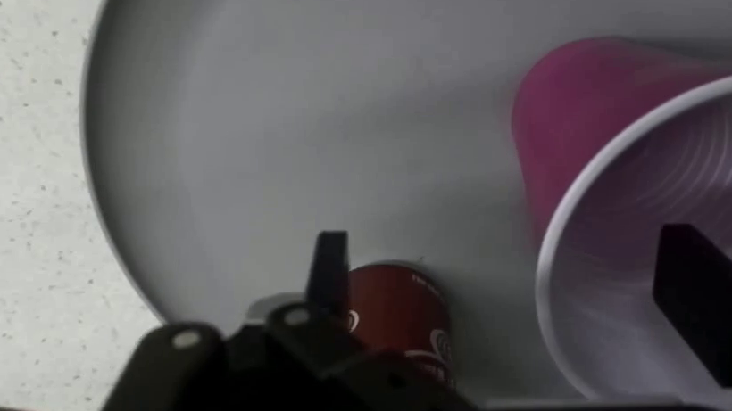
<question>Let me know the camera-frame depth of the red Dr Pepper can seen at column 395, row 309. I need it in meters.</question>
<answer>0.253 m</answer>
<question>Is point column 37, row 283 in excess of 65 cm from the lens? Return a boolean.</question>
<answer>false</answer>
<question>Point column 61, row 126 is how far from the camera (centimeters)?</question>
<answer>26.8 cm</answer>
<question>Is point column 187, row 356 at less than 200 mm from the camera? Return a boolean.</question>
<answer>true</answer>
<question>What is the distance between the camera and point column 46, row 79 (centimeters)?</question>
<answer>25.9 cm</answer>
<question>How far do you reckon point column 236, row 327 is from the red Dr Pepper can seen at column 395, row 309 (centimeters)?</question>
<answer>8.8 cm</answer>
